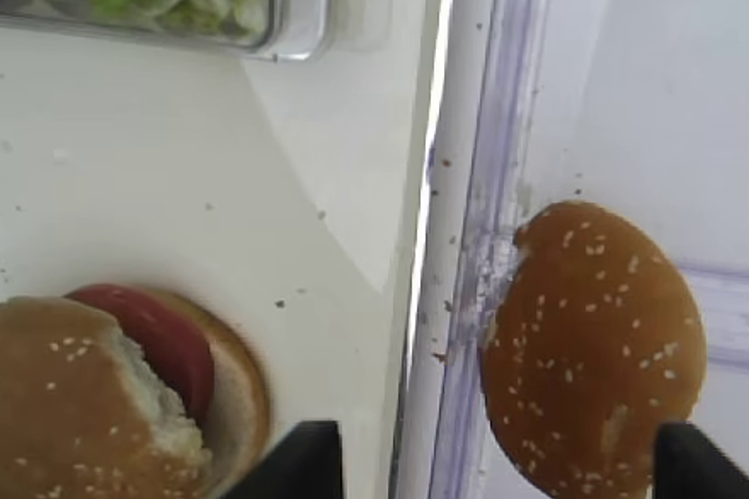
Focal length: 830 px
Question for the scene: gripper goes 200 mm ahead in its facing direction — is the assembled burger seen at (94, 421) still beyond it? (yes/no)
No

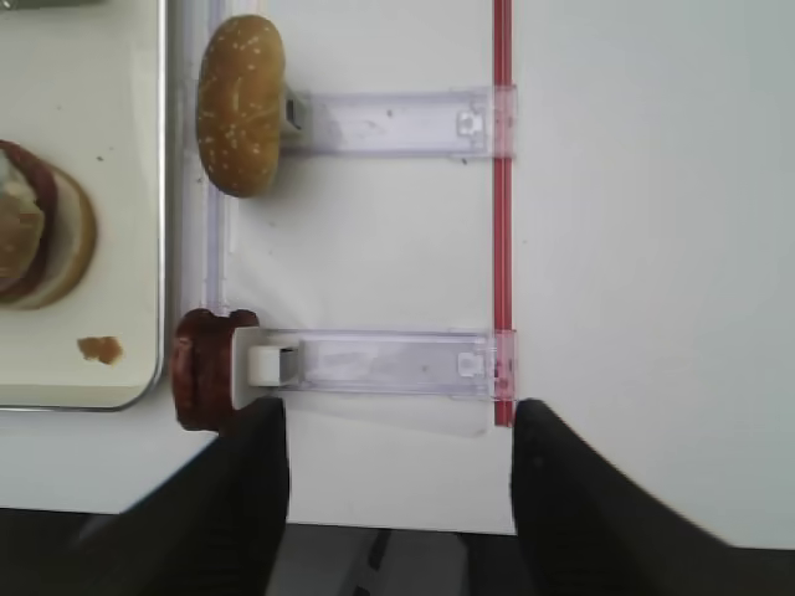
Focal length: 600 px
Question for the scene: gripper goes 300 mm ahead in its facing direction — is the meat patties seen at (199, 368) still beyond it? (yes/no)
No

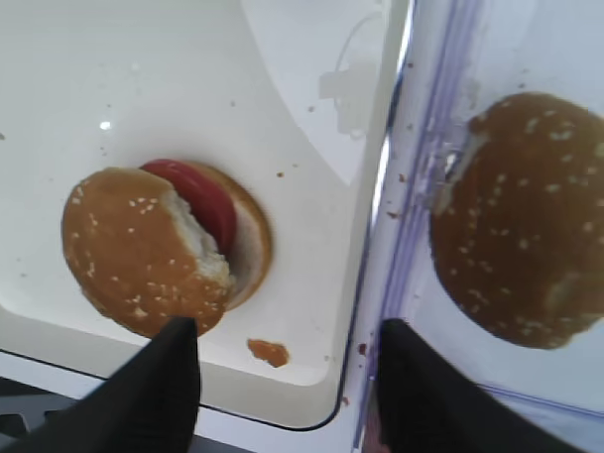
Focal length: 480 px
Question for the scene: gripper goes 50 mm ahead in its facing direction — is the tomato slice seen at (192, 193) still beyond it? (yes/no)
Yes

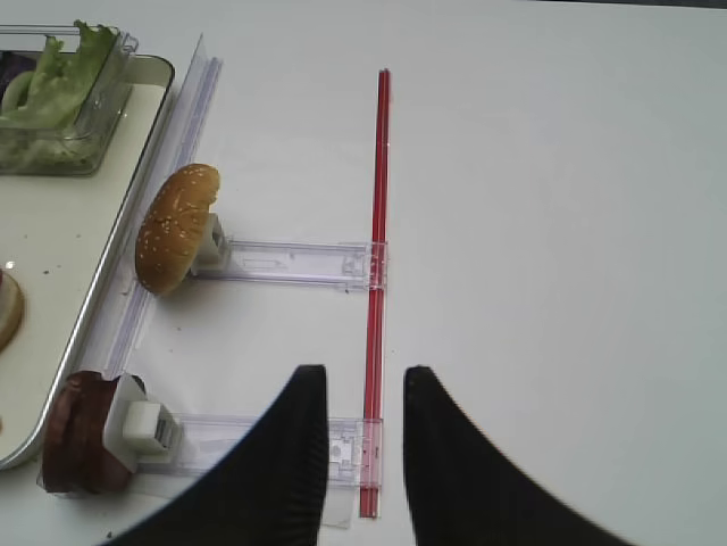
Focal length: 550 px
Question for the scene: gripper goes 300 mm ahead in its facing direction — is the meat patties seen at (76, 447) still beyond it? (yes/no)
No

